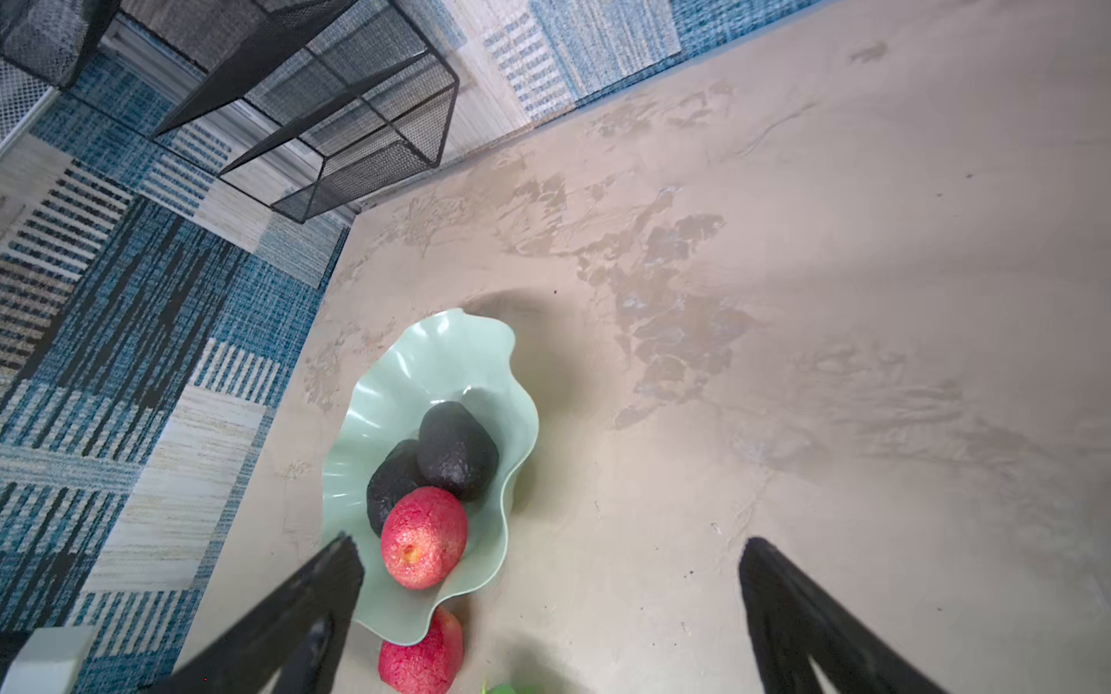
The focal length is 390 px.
[request] Relative to where the fruit bowl seen at <445, 360> is, is the apple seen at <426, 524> closer to the lens or farther from it?
[reply] closer
[request] Robot gripper fingers open to 10cm: is the avocado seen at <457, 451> too wide to fit between them? True or false?
[reply] False.
[request] From the avocado seen at <457, 451>, in which camera directions and by how much does the apple seen at <426, 524> lie? Left/right, up/down, forward/back please. Measure in cm. Roughly is fine. Count left and up and forward as positive.
[reply] [1, -3, -4]
[request] Considering only the image's vertical axis, to reach the apple, which way does the fruit bowl seen at <445, 360> need to move?
[reply] down
